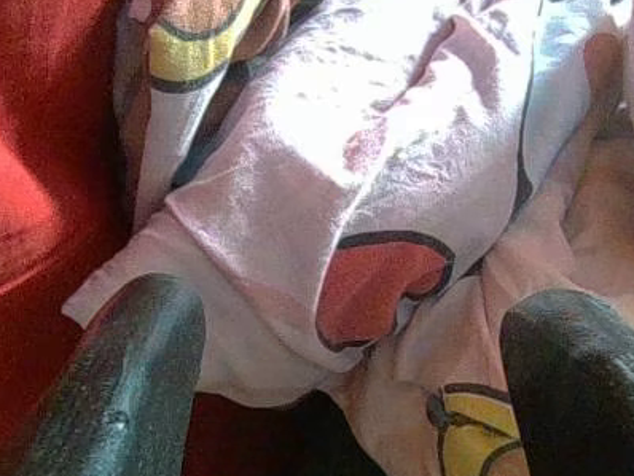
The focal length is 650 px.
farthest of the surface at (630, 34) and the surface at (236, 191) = the surface at (630, 34)
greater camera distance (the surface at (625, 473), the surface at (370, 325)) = the surface at (370, 325)
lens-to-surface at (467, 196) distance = 239 millimetres
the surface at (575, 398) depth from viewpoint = 77 millimetres
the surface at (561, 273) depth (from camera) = 234 millimetres
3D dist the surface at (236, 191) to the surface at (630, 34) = 159 millimetres
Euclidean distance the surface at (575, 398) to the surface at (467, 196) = 168 millimetres
